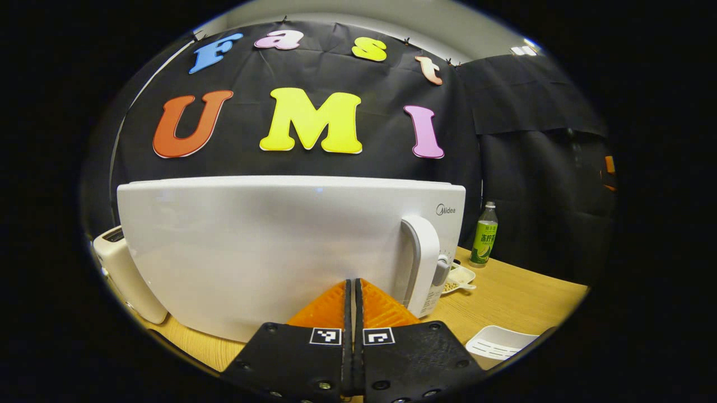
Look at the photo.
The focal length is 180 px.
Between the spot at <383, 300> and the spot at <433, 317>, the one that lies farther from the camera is the spot at <433, 317>.
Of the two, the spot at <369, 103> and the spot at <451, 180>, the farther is the spot at <451, 180>.
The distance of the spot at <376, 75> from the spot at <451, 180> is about 0.640 m.
